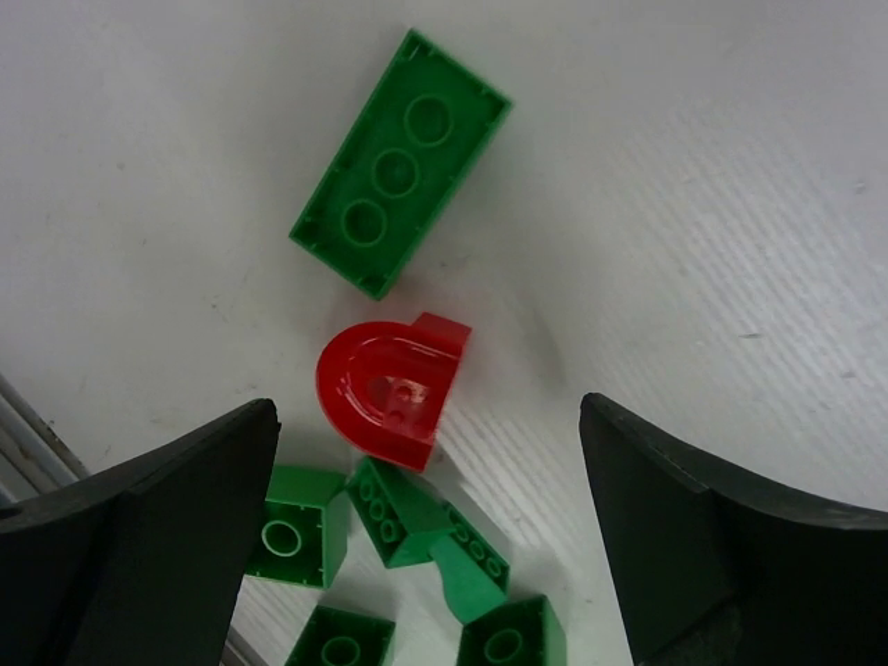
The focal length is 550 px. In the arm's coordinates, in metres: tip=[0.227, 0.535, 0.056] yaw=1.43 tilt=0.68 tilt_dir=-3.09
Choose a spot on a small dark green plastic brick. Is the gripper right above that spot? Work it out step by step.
Small dark green plastic brick: at (430, 117)
Going straight down, the gripper lands at: (433, 397)
Offset right in the picture ≈ 0.001 m
Offset up in the picture ≈ 0.076 m
Picture right, in the arm's axes = (cos(yaw), sin(yaw)) = (cos(1.43), sin(1.43)) = (0.140, 0.990)
Picture up, in the arm's axes = (-sin(yaw), cos(yaw)) = (-0.990, 0.140)
Move = offset right · picture right + offset up · picture up = 0.001 · (0.140, 0.990) + 0.076 · (-0.990, 0.140) = (-0.075, 0.012) m
Target = tip + move = (0.227, 0.535) + (-0.075, 0.012) = (0.152, 0.547) m
Length of the move = √((-0.075)² + 0.012²) = 0.076 m
Lined up (within 0.02 m)? 0.076 ≥ 0.02, so no
